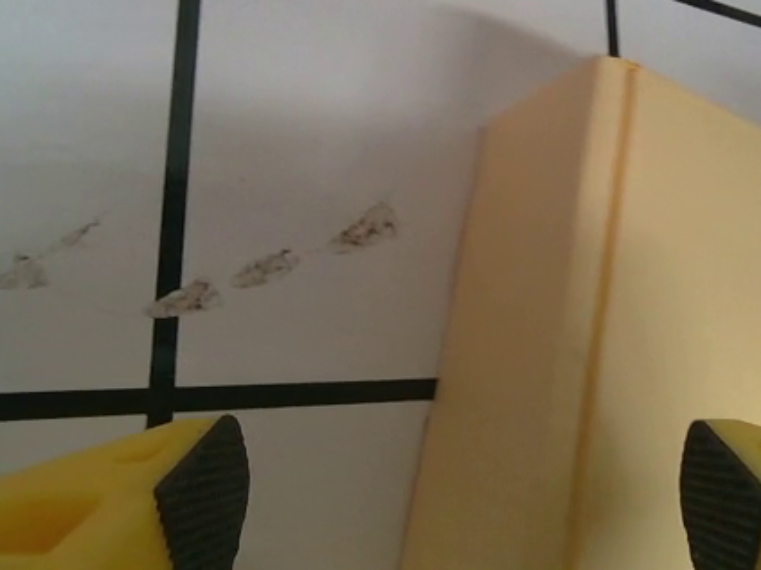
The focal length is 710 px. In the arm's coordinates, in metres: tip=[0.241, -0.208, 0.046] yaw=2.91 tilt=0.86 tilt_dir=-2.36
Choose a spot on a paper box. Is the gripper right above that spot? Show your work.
Paper box: at (729, 279)
Spot straight below the gripper: (348, 429)
Error right in the image: about 0.052 m
Error up in the image: about 0.026 m
Image right, in the arm's axes = (cos(yaw), sin(yaw)) = (cos(2.91), sin(2.91)) = (-0.973, 0.230)
Image up, in the arm's axes = (-sin(yaw), cos(yaw)) = (-0.230, -0.973)
Move = error right * image right + error up * image up = 0.052 * (-0.973, 0.230) + 0.026 * (-0.230, -0.973) = (-0.057, -0.013) m
New position = tip + move = (0.241, -0.208) + (-0.057, -0.013) = (0.184, -0.221) m
Distance to move = sqrt((-0.057)^2 + (-0.013)^2) = 0.058 m
Lined up (within 0.02 m)? 0.058 >= 0.02, so no
